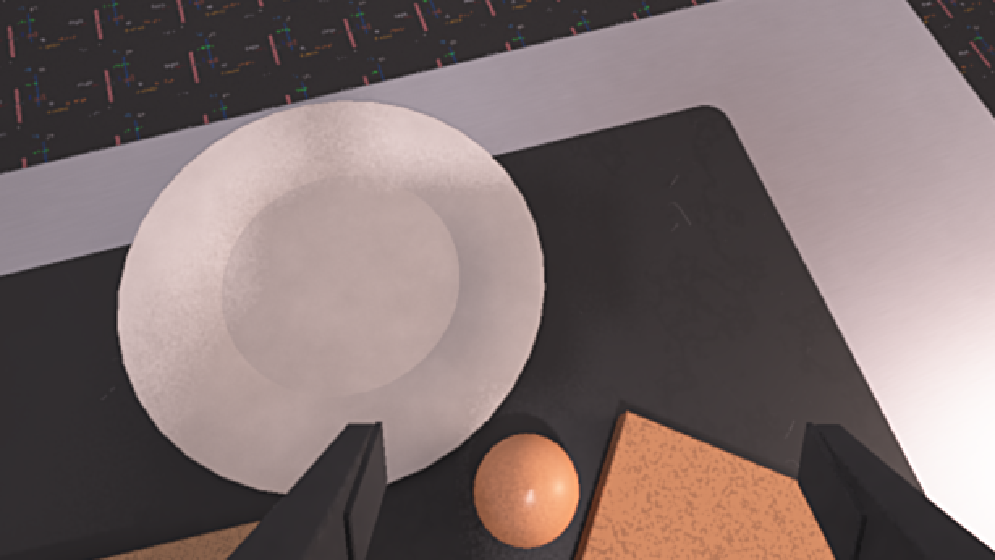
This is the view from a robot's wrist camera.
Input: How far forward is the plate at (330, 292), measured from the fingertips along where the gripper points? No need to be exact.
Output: About 0.26 meters
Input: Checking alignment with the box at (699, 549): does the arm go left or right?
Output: Right
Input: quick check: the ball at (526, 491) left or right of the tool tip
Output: Left
